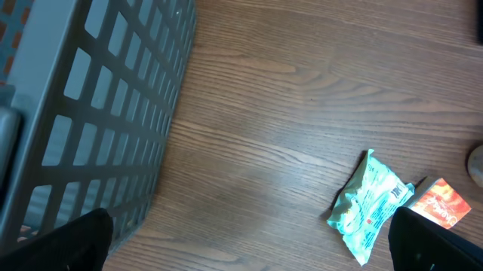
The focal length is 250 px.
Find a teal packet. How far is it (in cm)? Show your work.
Pixel: (374, 193)
Opposite edges: (344, 240), (391, 170)
Apparent size = √((391 - 344)² + (240 - 170)²) = 84 px
Real size ≈ 11.1 cm
Depth = focal length × real size / apparent size = 250 × 11.1 / 84 = 33.0 cm
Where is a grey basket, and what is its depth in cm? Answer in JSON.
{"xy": [96, 75], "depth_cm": 13.9}
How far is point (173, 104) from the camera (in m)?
0.34
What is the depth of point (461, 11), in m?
0.36
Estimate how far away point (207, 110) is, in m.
0.36
